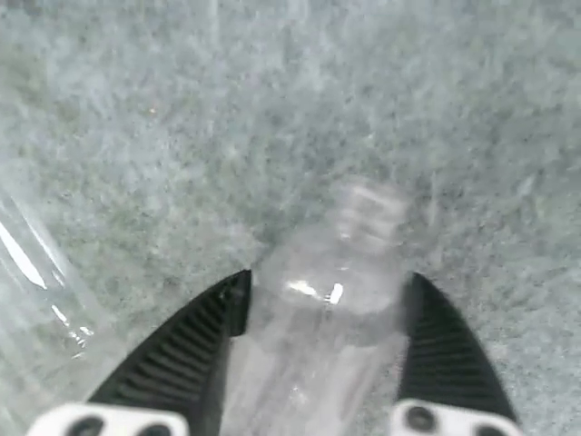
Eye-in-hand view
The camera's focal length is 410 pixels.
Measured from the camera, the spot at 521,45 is twelve centimetres away.
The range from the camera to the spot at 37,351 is fourteen centimetres.
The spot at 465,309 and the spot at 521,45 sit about nine centimetres from each other.
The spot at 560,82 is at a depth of twelve centimetres.
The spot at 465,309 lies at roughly fifteen centimetres from the camera.
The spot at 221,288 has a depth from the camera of eleven centimetres.
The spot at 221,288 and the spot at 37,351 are eight centimetres apart.
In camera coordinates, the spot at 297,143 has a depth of twelve centimetres.
